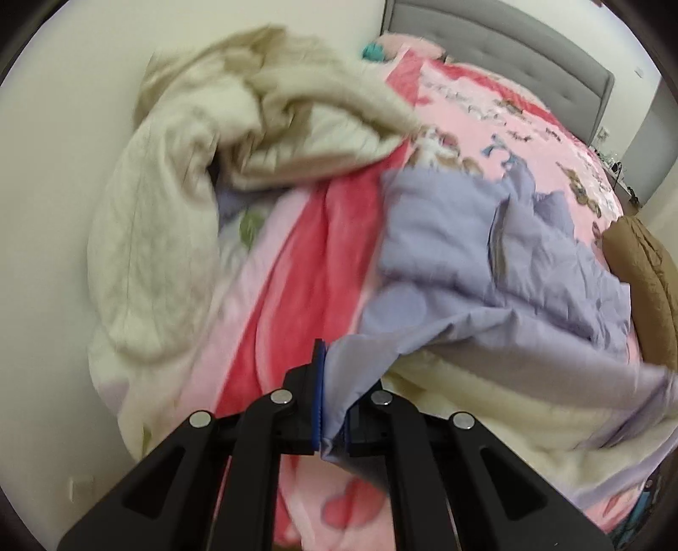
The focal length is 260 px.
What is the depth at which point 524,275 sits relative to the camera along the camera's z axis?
10.36 inches

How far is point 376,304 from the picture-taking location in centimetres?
29.6

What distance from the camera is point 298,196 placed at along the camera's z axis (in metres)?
0.370

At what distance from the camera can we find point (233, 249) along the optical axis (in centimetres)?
34.7

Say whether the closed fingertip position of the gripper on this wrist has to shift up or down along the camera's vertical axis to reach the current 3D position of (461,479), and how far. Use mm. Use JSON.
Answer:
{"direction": "down", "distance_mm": 18}

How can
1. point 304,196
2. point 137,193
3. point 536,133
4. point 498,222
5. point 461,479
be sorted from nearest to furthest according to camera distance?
1. point 461,479
2. point 137,193
3. point 498,222
4. point 304,196
5. point 536,133

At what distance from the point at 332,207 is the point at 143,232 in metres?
0.249

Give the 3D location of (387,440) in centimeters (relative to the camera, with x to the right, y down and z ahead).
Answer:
(1.5, 4.7, 6.7)

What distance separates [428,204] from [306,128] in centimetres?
18.2

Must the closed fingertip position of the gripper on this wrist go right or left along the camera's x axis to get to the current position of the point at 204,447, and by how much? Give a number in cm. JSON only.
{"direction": "left", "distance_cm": 3.6}

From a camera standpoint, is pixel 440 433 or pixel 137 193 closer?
pixel 440 433

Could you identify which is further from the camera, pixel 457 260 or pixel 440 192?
pixel 440 192

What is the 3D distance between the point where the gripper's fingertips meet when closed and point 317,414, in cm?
5.5

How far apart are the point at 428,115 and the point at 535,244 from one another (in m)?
0.491

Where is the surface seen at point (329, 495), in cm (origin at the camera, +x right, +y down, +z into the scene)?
(-0.7, 21.3, 20.1)

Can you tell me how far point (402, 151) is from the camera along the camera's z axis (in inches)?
17.90

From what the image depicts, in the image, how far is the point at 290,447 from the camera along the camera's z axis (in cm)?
6.8

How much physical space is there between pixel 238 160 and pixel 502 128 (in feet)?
2.701

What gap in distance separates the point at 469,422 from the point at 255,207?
0.390 m

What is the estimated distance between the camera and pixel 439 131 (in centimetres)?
51.4

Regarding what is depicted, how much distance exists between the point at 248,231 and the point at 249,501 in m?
0.364

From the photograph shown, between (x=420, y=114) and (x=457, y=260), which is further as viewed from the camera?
(x=420, y=114)

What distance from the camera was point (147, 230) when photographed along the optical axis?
197mm

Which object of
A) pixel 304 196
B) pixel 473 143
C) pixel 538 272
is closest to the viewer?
pixel 538 272

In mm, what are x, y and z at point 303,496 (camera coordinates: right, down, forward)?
(-34, 215, 199)

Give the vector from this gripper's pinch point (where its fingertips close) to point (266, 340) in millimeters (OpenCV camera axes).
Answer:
(-77, 26, 146)

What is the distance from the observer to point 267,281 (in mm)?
311
